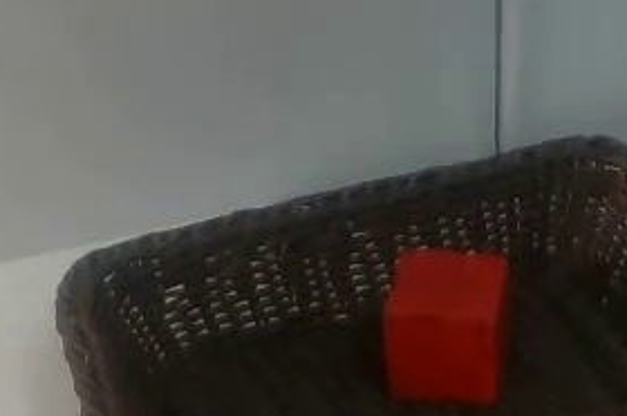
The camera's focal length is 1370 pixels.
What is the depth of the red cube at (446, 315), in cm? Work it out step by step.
Physical size: about 6.6 cm
Edges: (446, 251), (446, 401)
Size in the image = 401 - 251 = 150 px
Distance = focal length * physical size / size in the image = 1370 * 6.6 / 150 = 60.3 cm
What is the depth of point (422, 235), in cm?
65.7
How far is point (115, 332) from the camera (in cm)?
59.4
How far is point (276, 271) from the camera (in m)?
0.64
